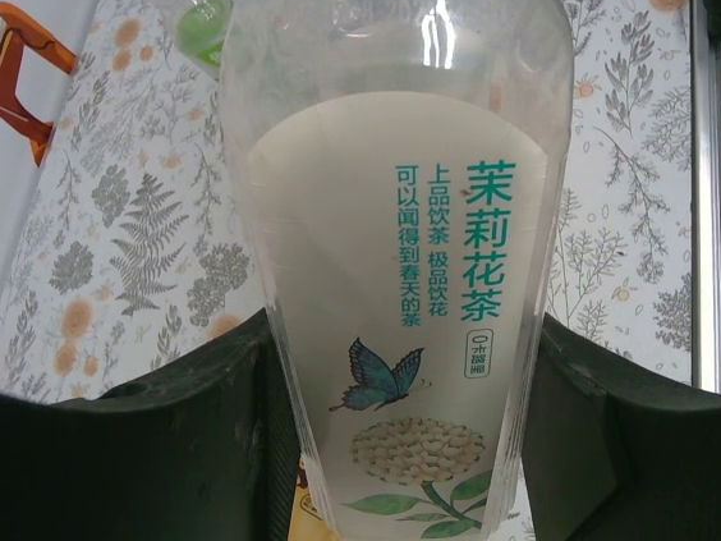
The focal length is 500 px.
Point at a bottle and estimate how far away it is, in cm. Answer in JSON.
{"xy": [194, 7], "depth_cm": 40.5}
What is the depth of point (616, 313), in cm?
36.0
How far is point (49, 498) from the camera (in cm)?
4.3
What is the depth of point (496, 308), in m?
0.085
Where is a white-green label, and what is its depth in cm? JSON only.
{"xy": [399, 198], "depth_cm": 7.2}
